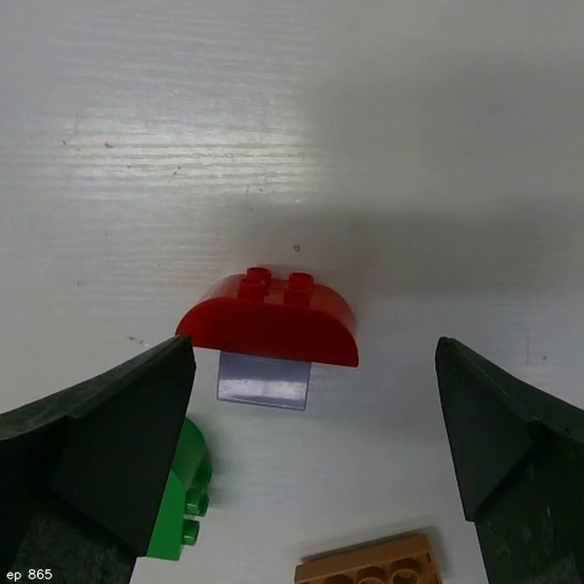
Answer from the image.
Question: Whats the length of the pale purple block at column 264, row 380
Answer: 1.2 inches

